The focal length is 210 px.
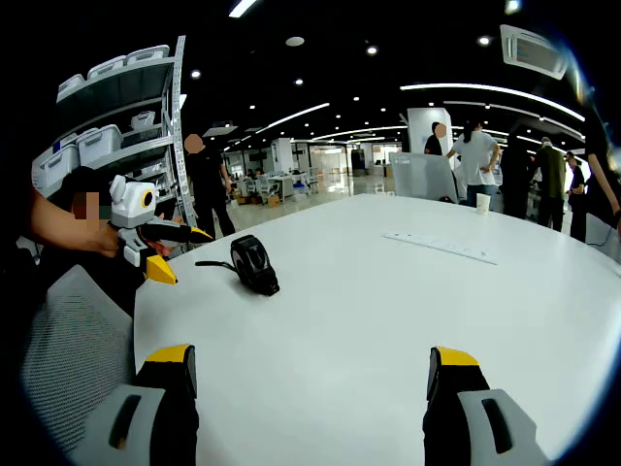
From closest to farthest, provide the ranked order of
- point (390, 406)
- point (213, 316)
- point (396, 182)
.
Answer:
point (390, 406) → point (213, 316) → point (396, 182)

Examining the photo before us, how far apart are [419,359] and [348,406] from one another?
8.9 cm

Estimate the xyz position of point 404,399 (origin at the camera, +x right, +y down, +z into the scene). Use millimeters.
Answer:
(82, 137, 135)

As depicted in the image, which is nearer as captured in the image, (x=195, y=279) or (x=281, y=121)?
(x=195, y=279)

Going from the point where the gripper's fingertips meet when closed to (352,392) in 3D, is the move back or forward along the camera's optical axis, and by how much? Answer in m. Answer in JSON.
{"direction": "forward", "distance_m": 0.028}

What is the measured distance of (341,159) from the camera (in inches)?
202.52

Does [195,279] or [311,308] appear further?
[195,279]

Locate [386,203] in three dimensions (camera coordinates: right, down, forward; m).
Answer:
(0.312, -0.189, 0.819)

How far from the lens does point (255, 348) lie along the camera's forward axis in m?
0.217

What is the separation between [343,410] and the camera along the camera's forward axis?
5.42 inches

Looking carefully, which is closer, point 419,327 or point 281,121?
point 419,327

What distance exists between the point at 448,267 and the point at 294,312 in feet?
0.935

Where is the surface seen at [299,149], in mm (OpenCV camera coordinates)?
(-389, -2771, 5284)

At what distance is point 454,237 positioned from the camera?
43.1cm

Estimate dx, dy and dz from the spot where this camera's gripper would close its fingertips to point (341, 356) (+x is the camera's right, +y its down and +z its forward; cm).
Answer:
(2.6, 5.4, 7.0)

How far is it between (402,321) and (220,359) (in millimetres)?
226

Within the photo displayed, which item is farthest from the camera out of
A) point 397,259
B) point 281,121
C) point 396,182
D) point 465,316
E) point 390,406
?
point 281,121

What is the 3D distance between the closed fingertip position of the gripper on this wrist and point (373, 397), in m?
0.092

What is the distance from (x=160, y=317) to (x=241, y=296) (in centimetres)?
16.1

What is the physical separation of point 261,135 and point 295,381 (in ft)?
20.624

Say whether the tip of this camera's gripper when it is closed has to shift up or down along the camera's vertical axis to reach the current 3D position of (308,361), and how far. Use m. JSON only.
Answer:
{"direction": "down", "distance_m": 0.059}

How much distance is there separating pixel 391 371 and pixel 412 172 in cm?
119.2

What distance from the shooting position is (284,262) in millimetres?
417

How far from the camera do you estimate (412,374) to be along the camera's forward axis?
15.8 cm

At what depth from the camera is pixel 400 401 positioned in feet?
0.440

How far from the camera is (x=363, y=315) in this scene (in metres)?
0.252

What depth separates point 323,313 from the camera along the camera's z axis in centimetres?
26.6
